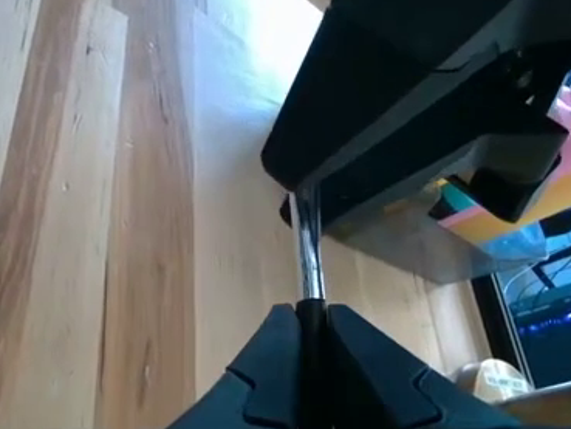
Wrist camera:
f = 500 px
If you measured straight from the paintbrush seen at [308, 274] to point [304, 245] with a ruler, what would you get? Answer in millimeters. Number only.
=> 7
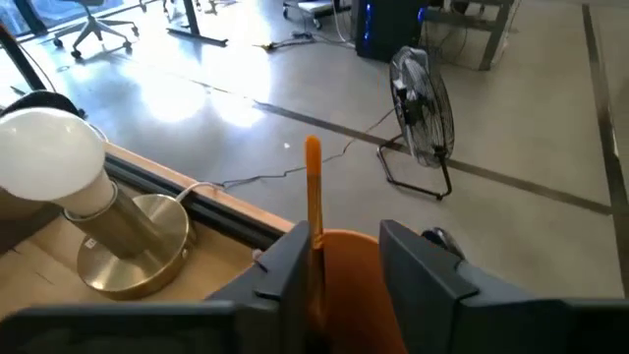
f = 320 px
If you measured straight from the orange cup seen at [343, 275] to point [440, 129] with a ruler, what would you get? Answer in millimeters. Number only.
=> 1214
